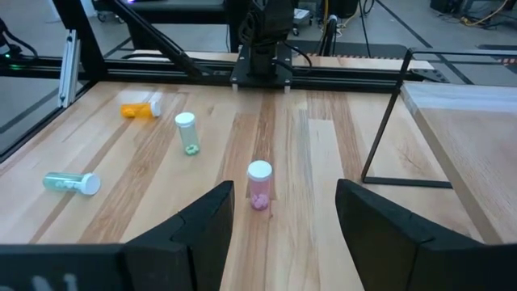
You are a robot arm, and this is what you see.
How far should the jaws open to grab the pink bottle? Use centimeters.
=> 2.5
